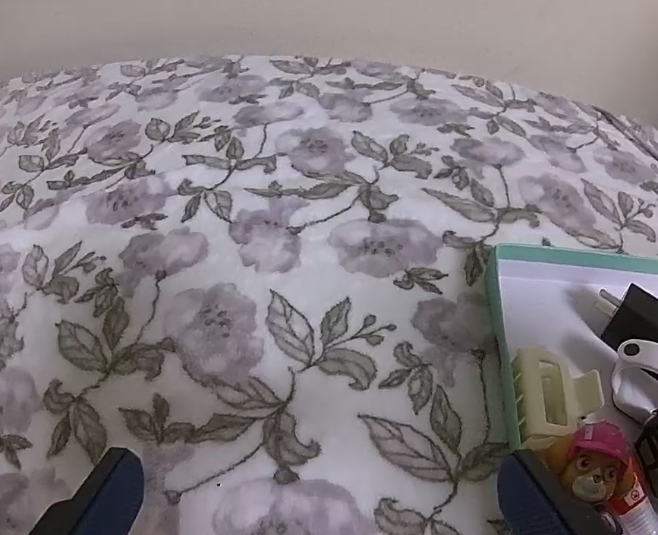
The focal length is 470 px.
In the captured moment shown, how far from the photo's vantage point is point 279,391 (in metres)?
0.246

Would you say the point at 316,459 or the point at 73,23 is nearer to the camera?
the point at 316,459

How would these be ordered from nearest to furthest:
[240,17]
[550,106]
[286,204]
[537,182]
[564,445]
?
[564,445], [286,204], [537,182], [550,106], [240,17]

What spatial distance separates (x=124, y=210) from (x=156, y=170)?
53mm

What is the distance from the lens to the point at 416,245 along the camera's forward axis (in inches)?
12.47

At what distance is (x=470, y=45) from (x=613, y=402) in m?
0.418

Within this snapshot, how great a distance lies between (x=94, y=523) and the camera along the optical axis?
0.075 meters

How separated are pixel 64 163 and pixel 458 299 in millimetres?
380

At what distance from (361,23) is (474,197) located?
278 millimetres

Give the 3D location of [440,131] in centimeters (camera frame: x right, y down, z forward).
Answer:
(10.2, -12.7, 41.1)

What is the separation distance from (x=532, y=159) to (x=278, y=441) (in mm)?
327

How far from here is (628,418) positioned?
228 mm

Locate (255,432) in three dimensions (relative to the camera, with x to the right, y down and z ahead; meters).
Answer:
(-0.038, 0.086, 0.230)

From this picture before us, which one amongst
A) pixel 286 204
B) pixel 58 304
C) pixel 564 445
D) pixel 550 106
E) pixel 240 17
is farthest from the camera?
pixel 240 17

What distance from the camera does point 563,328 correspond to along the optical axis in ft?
0.886

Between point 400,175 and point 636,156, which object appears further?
point 636,156

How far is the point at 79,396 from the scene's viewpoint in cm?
24.0

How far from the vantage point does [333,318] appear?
278 mm

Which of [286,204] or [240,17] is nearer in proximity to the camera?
[286,204]

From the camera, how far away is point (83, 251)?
1.040 ft

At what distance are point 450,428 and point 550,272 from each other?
132 mm

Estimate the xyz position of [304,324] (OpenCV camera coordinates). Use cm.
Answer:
(-1.4, 3.4, 27.5)

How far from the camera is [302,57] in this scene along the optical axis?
0.515m
